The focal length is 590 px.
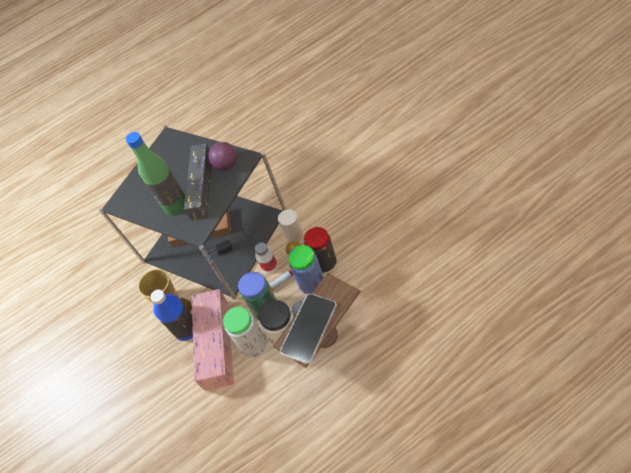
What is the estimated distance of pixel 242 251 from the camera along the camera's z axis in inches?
60.80

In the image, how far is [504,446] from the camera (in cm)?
117.9

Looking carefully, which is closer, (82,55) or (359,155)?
(359,155)

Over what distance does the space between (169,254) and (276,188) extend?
0.351 meters

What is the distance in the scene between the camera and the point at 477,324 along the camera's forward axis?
132.7cm

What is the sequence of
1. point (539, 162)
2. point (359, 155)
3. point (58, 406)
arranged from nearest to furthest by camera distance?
point (58, 406) < point (539, 162) < point (359, 155)

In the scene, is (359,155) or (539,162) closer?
(539,162)

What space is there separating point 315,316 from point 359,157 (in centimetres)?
55.5

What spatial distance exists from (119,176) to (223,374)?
79.5 centimetres

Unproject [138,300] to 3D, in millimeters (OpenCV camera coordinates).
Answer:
(-462, 166, 1530)

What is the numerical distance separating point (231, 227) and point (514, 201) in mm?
739

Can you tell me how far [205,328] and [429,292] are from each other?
20.95 inches

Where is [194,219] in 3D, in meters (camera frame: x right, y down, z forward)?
(-0.272, -0.039, 1.320)

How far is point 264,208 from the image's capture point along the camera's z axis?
1610 millimetres

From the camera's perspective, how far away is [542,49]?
1.754 metres

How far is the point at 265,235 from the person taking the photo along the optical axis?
1.560 meters

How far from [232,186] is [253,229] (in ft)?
0.795

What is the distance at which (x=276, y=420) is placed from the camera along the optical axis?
4.235ft

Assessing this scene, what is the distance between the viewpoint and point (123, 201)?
4.572ft

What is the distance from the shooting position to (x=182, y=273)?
1.541 meters

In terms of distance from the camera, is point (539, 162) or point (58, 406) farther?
point (539, 162)

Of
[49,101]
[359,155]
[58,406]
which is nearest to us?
[58,406]

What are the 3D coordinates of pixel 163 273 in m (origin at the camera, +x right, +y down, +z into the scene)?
(-0.378, 0.092, 1.455)
